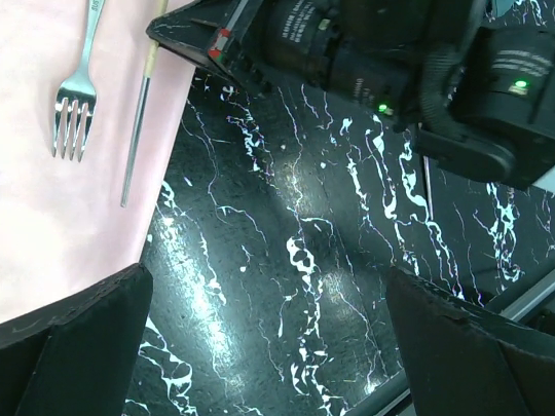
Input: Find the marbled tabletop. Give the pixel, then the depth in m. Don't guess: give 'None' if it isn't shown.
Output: [285, 218], 0.399 meters
